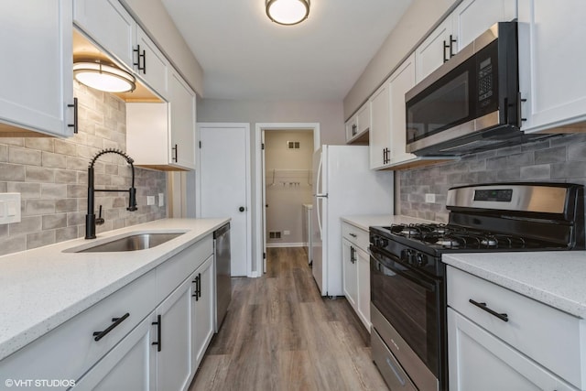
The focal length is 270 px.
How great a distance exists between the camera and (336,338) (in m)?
2.09

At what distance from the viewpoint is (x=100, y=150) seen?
1675 millimetres

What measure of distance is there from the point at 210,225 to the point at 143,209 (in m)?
0.62

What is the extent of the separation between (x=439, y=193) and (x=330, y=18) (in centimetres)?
156

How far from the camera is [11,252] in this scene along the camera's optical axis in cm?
109

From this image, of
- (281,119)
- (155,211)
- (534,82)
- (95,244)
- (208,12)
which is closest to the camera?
(534,82)

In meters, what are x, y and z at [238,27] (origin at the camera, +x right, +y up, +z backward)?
(-0.42, 1.31, -2.08)

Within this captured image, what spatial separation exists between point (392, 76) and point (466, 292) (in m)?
1.82

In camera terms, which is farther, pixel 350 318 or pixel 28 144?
pixel 350 318

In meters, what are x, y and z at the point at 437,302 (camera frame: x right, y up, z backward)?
(0.58, -0.43, -1.08)

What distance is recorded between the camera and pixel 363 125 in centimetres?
294

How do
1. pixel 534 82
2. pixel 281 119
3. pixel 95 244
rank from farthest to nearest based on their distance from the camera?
pixel 281 119 → pixel 95 244 → pixel 534 82

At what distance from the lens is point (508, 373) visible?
2.59 ft

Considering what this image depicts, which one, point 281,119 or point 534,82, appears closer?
point 534,82

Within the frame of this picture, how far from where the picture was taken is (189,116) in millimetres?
2477

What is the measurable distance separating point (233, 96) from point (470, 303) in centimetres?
335

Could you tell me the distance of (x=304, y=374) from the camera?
5.50ft

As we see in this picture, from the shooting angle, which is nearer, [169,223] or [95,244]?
[95,244]

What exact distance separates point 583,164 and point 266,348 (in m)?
2.05

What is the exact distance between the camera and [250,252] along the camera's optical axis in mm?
3613

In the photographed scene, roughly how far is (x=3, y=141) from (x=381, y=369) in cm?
220

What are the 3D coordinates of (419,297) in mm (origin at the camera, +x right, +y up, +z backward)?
(567, -454, -1200)

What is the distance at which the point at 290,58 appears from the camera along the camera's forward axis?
8.41ft
